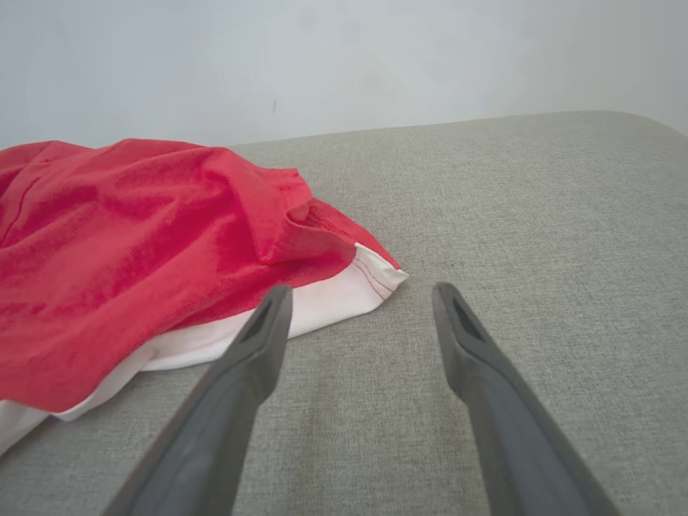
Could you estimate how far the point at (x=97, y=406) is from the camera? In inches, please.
6.2 in

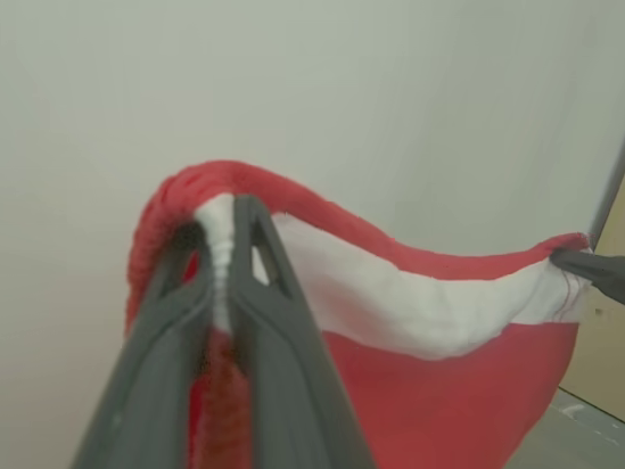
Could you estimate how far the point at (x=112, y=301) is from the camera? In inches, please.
14.1 in

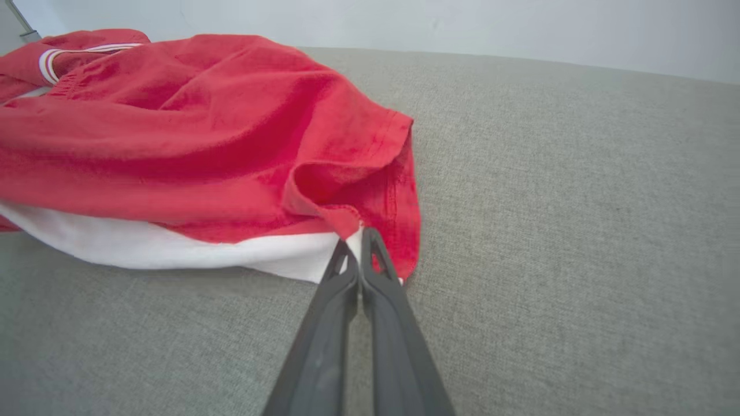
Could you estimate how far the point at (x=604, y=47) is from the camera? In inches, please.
16.0 in

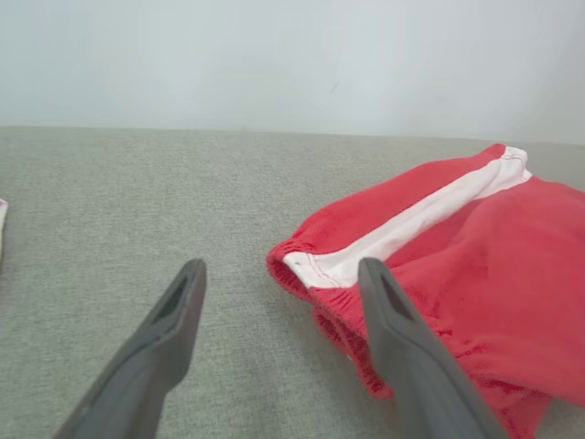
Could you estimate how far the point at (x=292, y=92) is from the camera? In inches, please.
21.1 in

